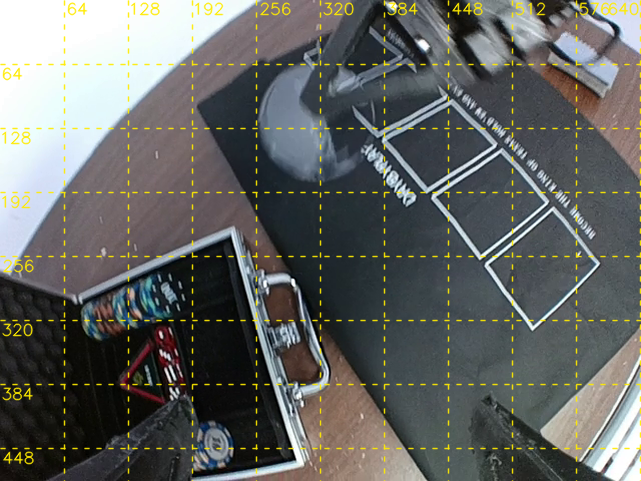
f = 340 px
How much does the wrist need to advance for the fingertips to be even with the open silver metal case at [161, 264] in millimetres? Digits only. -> 193
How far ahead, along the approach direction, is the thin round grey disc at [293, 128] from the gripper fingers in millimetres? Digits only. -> 113
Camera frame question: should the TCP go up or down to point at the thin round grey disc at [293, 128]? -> up
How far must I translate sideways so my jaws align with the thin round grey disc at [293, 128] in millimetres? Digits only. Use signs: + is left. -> +22
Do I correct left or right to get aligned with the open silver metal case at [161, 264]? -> left
